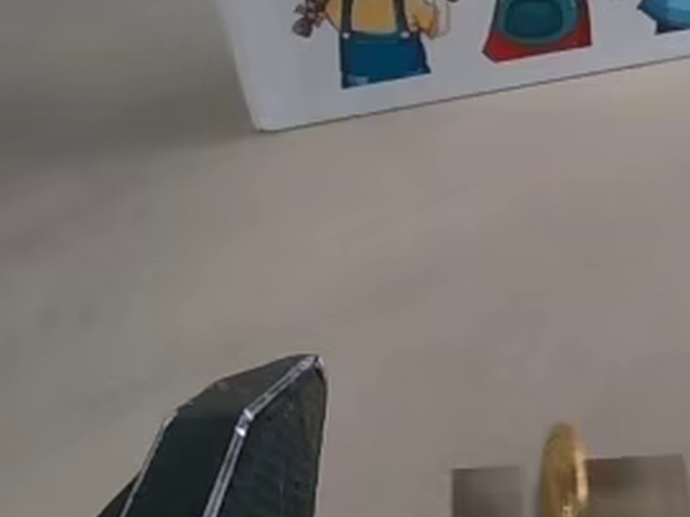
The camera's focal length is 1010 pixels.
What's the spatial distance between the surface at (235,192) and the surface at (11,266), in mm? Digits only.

45

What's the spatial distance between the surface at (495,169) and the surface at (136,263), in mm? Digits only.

73

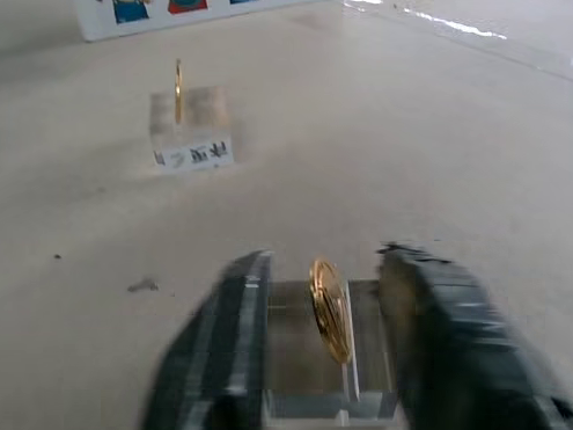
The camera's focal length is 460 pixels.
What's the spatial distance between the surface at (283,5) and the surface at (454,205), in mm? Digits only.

209

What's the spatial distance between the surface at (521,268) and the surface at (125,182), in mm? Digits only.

137

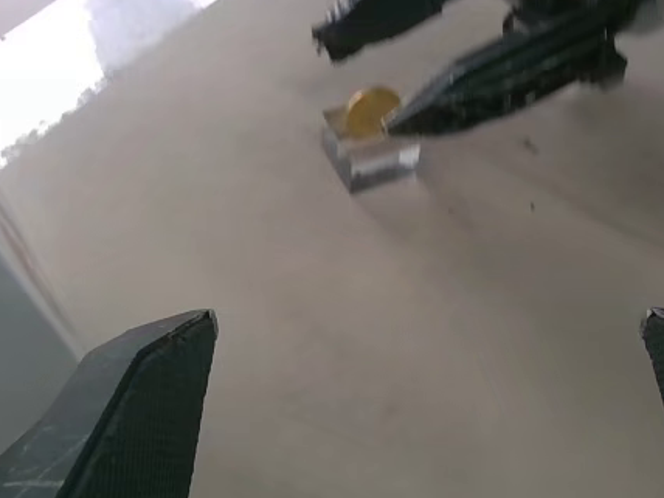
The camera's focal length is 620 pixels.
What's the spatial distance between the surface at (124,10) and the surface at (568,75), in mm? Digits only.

216

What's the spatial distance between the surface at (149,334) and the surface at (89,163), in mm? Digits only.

181

